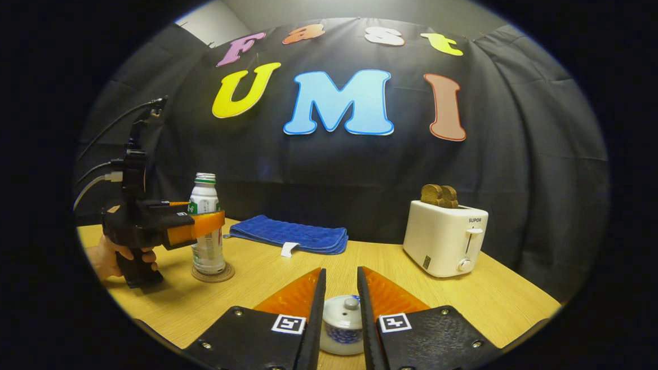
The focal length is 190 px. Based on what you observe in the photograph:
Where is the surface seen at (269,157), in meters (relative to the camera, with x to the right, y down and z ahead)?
(-0.201, -0.107, 0.577)

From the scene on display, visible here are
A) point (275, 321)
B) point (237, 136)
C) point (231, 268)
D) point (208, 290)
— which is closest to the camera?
point (275, 321)

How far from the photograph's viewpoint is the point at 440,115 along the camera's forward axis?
486 mm

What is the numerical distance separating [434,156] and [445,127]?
133 millimetres

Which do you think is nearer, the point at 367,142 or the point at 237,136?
the point at 367,142

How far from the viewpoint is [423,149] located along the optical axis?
50.2 centimetres

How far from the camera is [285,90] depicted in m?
0.561

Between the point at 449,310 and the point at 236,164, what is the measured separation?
2.277 feet

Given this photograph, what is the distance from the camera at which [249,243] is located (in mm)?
452

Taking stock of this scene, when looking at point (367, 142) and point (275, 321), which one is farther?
point (367, 142)

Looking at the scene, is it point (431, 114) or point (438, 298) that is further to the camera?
point (431, 114)

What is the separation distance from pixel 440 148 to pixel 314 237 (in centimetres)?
50.9

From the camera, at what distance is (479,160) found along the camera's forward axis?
46.0 centimetres

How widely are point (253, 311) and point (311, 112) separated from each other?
59.3cm

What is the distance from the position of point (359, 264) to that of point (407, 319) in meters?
0.352

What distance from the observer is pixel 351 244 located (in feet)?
1.712

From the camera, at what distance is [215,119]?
59.0 centimetres

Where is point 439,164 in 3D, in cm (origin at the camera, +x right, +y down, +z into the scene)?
(35.6, -8.1, 49.6)

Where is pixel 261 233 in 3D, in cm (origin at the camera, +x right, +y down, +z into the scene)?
(-19.8, 16.0, 47.9)

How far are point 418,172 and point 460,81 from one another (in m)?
0.512

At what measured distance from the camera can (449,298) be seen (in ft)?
0.643

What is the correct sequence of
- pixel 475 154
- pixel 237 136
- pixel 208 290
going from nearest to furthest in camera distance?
1. pixel 208 290
2. pixel 475 154
3. pixel 237 136

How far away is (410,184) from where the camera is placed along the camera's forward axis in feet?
1.685
